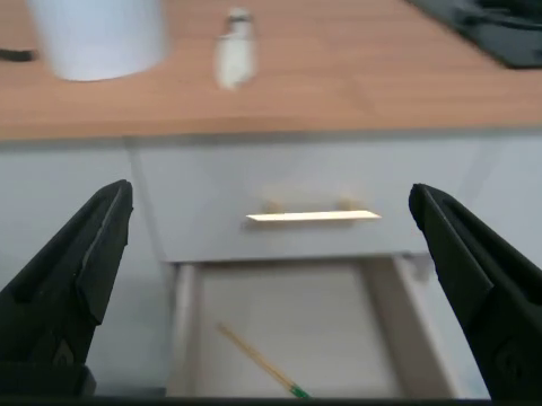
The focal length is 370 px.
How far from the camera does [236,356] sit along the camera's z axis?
0.579 m

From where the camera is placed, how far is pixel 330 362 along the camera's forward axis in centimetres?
57.8

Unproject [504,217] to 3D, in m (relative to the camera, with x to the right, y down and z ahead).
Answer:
(0.312, 0.019, 0.513)

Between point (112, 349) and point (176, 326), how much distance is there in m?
0.317

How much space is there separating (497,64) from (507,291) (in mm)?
478

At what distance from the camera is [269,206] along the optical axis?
0.450 m

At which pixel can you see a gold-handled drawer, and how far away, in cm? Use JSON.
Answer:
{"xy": [314, 214], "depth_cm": 44.1}

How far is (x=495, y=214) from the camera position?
0.509 meters

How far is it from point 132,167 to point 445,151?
344mm

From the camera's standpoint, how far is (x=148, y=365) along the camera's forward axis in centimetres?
77.6

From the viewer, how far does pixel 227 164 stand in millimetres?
397

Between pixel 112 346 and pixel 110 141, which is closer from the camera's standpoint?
pixel 110 141

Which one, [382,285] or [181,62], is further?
[382,285]

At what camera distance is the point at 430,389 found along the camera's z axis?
0.489 m

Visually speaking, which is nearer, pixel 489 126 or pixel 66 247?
pixel 66 247

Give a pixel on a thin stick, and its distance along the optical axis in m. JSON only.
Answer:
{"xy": [254, 355], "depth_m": 0.581}

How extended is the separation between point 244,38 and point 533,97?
0.331m

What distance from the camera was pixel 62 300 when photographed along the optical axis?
7.6 cm

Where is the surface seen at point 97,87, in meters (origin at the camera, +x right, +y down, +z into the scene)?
(-0.190, -0.127, 0.388)
